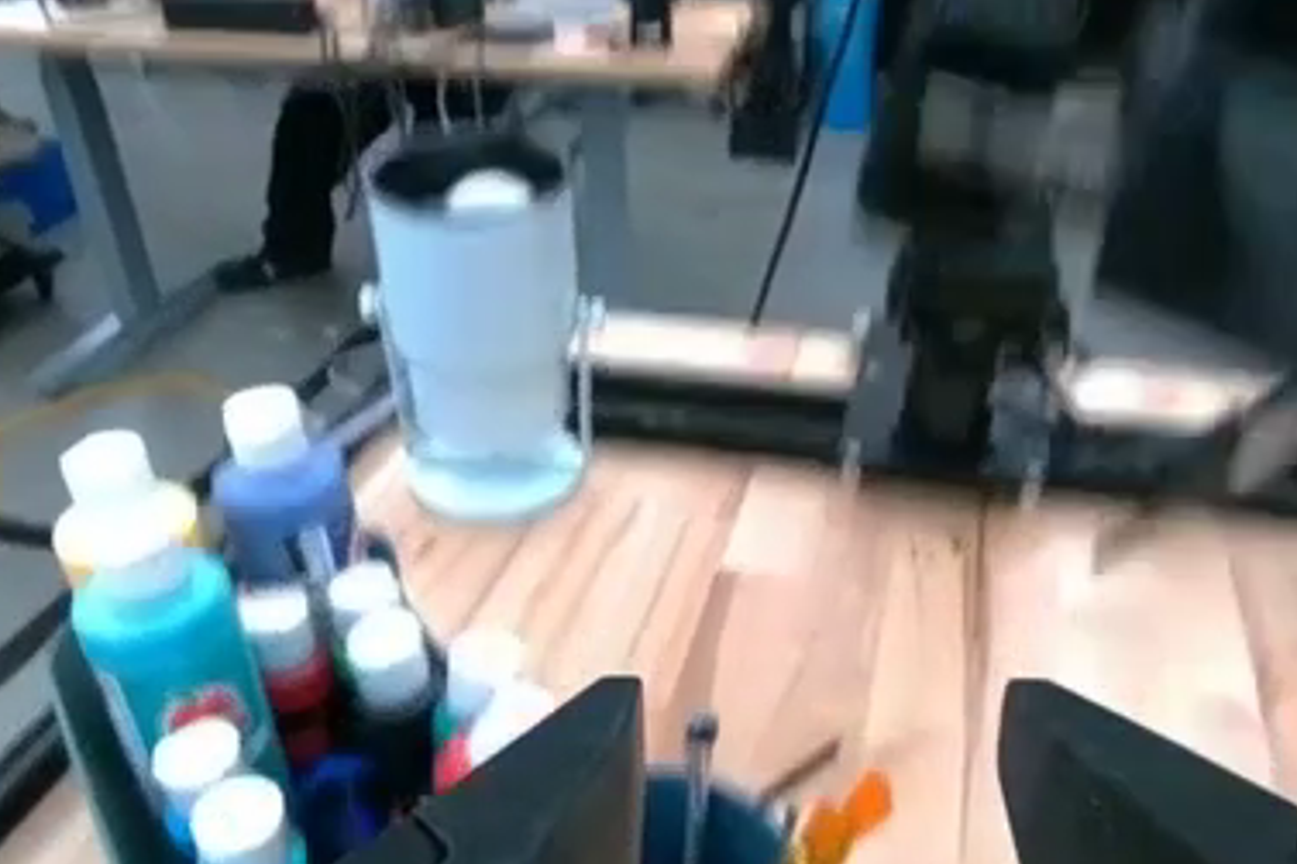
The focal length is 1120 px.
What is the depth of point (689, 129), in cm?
401.1
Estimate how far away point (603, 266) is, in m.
2.719
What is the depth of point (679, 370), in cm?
77.4
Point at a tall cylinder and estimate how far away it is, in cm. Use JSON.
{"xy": [479, 273], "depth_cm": 55.9}
